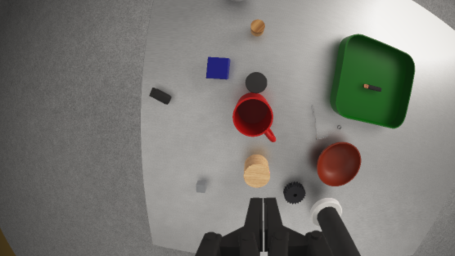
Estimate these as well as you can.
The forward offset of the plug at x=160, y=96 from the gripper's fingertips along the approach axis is 33.3 centimetres.
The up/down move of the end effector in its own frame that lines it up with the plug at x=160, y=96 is 4.3 centimetres up.
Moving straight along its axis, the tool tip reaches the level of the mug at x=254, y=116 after 35.6 centimetres.
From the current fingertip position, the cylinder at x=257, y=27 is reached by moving 0.8 centimetres left, 17.0 centimetres up and 31.3 centimetres forward.
